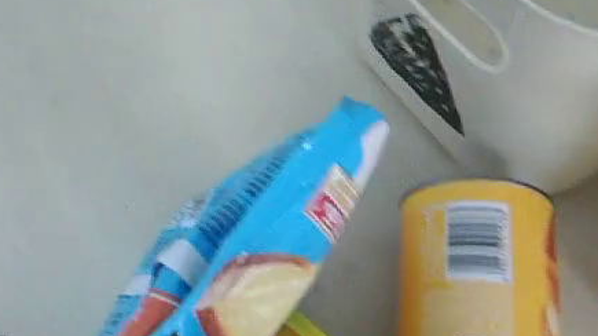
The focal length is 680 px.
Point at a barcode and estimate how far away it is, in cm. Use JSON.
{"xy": [479, 225], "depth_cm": 28.4}
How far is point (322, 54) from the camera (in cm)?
40.5
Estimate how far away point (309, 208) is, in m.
0.22
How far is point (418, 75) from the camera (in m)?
0.34
